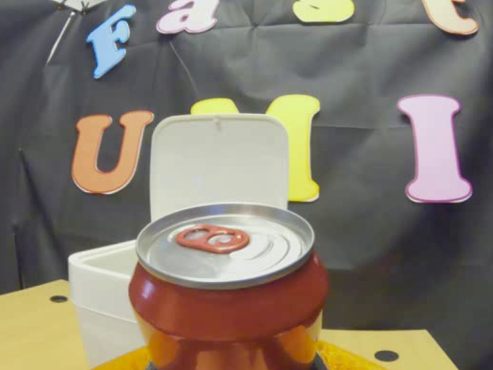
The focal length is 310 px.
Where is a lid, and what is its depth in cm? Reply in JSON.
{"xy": [217, 246], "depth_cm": 9.1}
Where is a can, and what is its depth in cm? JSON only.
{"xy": [229, 284], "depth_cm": 7.6}
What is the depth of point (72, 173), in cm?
95.7
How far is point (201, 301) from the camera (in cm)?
7.8
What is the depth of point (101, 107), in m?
0.951
